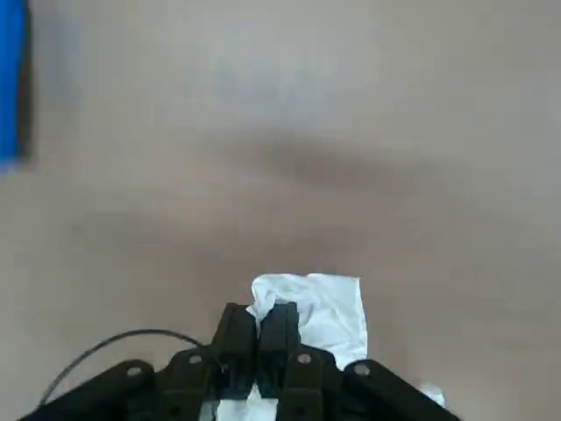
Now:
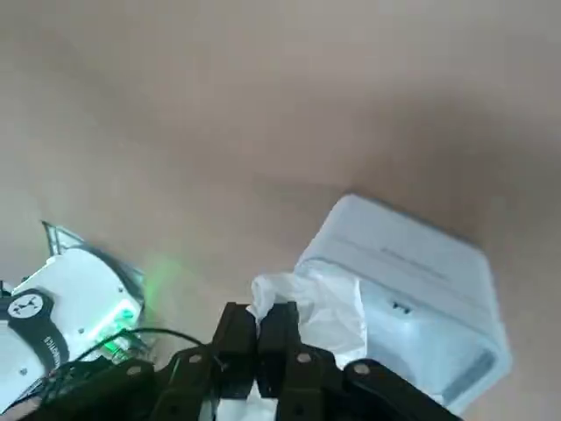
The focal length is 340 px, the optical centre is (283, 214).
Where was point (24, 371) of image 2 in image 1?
out of view
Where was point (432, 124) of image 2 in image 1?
[381, 334]
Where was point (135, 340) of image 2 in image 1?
out of view
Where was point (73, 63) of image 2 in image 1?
[79, 323]
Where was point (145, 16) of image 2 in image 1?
[158, 289]
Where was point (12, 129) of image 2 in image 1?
out of view
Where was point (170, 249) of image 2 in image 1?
out of view
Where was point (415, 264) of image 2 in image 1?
out of view
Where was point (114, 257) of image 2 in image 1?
out of view
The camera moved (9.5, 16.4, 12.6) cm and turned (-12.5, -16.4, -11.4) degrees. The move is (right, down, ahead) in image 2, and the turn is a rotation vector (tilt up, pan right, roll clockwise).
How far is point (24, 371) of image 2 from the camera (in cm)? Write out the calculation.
In image 1: out of view, so can't triangulate
Depth by eye ≈ 41.6 cm
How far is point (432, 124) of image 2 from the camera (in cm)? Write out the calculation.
In image 1: (381, 334)
Lens distortion: small
Corrected for the turn = (381, 334) rotated by (12.5, 16.4, 11.4) degrees = (467, 292)
Disparity in y = 292 - 124 = 168 px
Pixels from centre = 292 - 214 = 78 px
Depth = (focal length · move down - pixels from centre · move ahead) / disparity = (340 · 16.4 - 78 · 12.6) / 168 = (5576 - 982.8) / 168 = 4593.2 / 168 = 27.3 cm
